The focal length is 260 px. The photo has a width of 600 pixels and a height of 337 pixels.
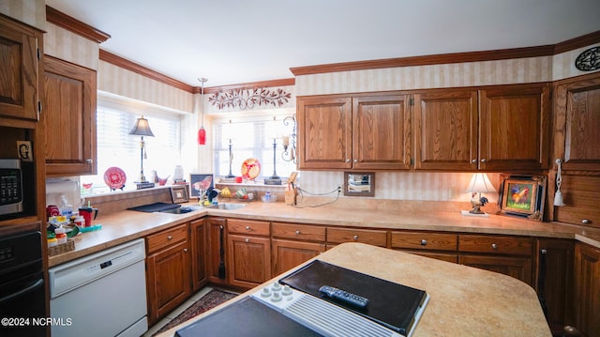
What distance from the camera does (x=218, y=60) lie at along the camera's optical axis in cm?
257

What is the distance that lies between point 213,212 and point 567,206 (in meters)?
3.23

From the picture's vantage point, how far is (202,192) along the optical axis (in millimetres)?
3174

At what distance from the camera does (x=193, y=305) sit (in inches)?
98.0

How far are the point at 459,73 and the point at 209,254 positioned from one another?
121 inches

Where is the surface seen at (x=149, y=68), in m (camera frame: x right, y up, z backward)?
(-1.63, 1.07, -2.82)

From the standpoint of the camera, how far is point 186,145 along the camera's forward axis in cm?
353

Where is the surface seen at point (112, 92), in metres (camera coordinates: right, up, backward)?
(-1.79, 0.73, -2.50)

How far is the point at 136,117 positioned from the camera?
9.71ft

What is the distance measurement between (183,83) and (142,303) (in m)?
2.51

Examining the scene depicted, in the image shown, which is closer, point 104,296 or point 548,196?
point 104,296

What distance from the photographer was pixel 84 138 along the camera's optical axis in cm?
198

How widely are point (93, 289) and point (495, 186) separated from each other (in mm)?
3442

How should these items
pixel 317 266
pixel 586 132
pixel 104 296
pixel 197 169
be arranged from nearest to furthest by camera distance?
pixel 317 266 < pixel 104 296 < pixel 586 132 < pixel 197 169

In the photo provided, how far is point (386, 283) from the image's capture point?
104 centimetres

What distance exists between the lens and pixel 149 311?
2078 millimetres

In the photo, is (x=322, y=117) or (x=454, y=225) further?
(x=322, y=117)

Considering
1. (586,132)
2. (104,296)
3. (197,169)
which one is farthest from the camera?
(197,169)

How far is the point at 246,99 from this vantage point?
338 centimetres

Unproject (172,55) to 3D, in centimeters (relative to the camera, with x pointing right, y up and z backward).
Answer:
(-121, 106, -246)

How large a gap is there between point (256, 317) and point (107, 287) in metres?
1.56

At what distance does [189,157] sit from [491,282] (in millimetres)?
3403

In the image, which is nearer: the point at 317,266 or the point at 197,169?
the point at 317,266
